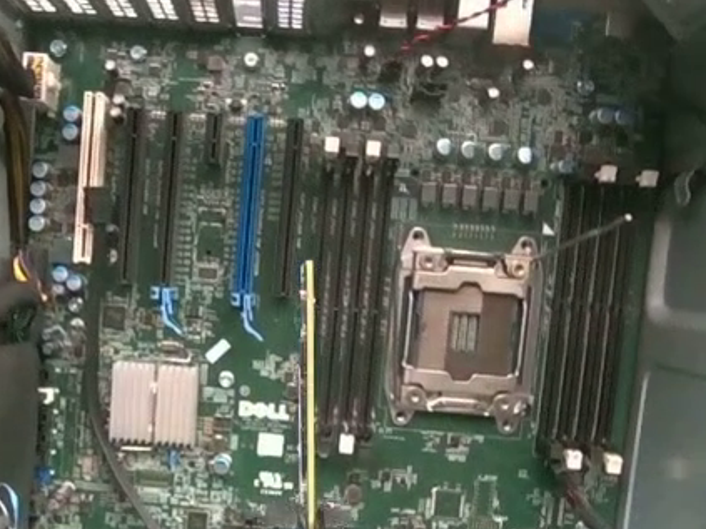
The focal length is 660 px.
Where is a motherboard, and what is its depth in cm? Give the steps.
Pixel: (461, 181)
Edges: (52, 284), (639, 311)
Size in the image = sqrt((639 - 52)**2 + (311 - 284)**2) = 588 px
True size ~ 30.8 cm
Depth = focal length * true size / size in the image = 660 * 30.8 / 588 = 34.6 cm
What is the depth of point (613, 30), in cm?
31.2
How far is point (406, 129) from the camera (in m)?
0.34
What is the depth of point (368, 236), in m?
0.34
